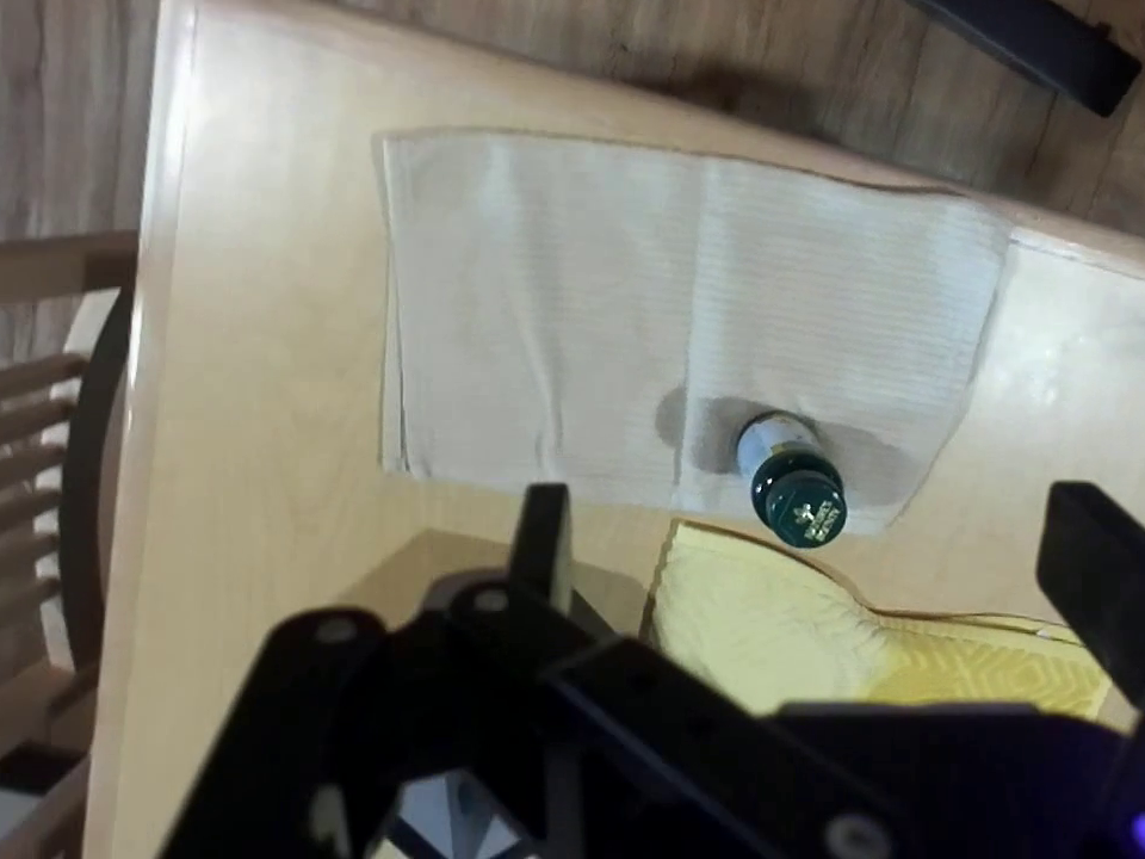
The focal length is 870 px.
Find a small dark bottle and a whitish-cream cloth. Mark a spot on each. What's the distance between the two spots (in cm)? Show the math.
Small dark bottle: pixel (788, 469), depth ≈ 46.1 cm
Whitish-cream cloth: pixel (650, 294), depth ≈ 51.6 cm
Gap across the image ≈ 12.5 cm
Depth gap = 51.6 - 46.1 = 5.5 cm
Total distance = sqrt(gap across the image^2 + depth gap^2) = sqrt(12.5^2 + 5.5^2) = 13.7 cm
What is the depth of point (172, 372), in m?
0.54
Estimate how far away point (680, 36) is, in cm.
122.5
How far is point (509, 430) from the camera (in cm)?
54.4
